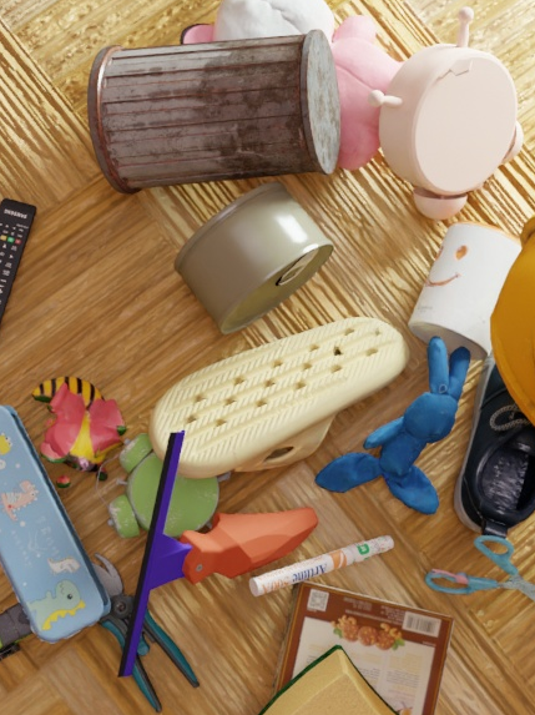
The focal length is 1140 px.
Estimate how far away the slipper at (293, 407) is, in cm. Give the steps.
Edge pixels: (151, 446), (408, 361)
Actual size across the view ≈ 24.4 cm
Apparent size = sqrt((408 - 151)^2 + (446 - 361)^2) = 271 px
Depth = focal length * actual size / apparent size = 1140 * 24.4 / 271 = 102.6 cm
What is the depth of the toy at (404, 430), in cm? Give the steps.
Edge pixels: (440, 337), (401, 501)
Actual size across the view ≈ 15.2 cm
Apparent size = sqrt((440 - 401)^2 + (501 - 337)^2) = 169 px
Depth = focal length * actual size / apparent size = 1140 * 15.2 / 169 = 102.5 cm
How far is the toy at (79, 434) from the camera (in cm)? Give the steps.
Edge pixels: (81, 378), (81, 472)
Actual size across the view ≈ 8.4 cm
Apparent size = 472 - 378 = 94 px
Depth = focal length * actual size / apparent size = 1140 * 8.4 / 94 = 101.9 cm
